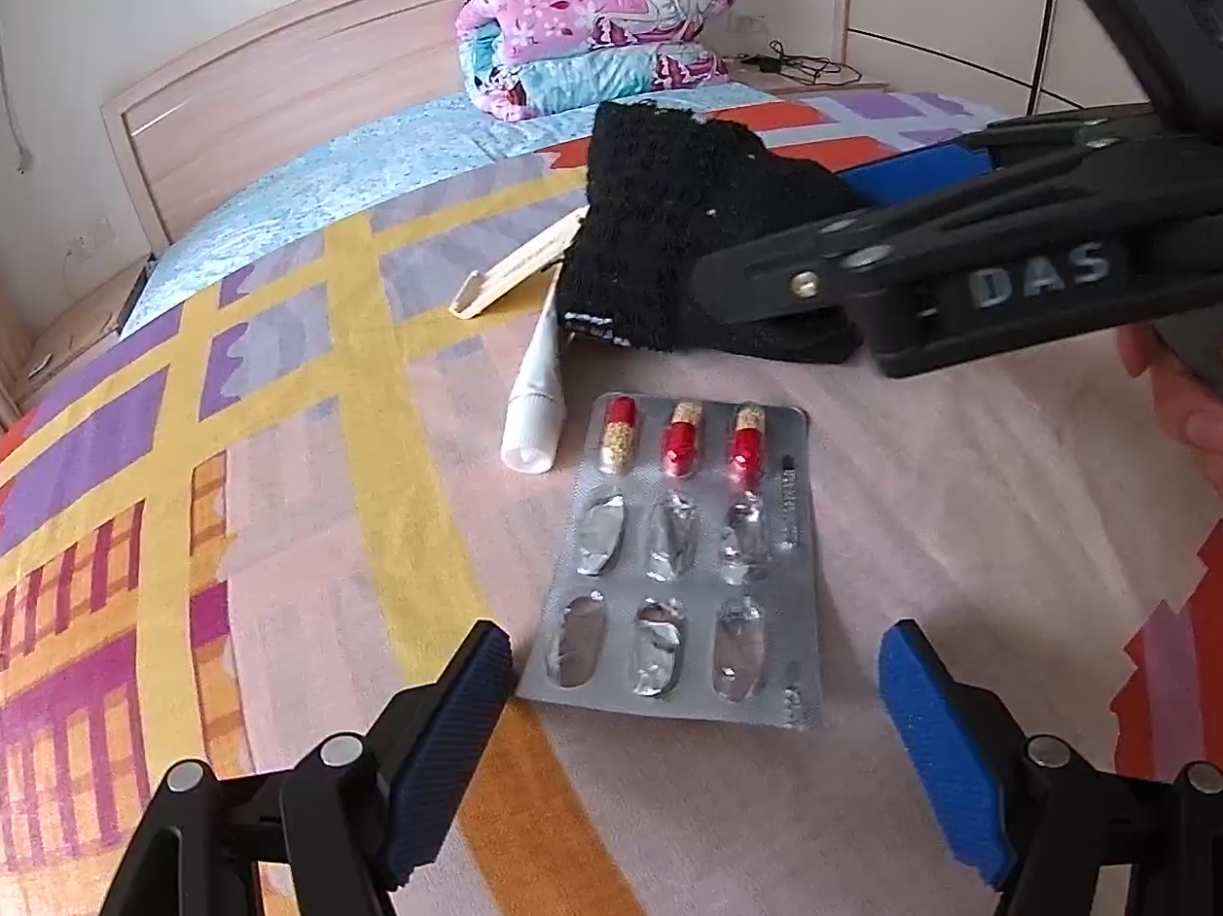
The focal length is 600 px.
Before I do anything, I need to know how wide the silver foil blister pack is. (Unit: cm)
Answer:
6.0 centimetres
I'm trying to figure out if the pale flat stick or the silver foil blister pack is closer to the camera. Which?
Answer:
the silver foil blister pack
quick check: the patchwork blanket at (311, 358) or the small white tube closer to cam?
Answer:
the small white tube
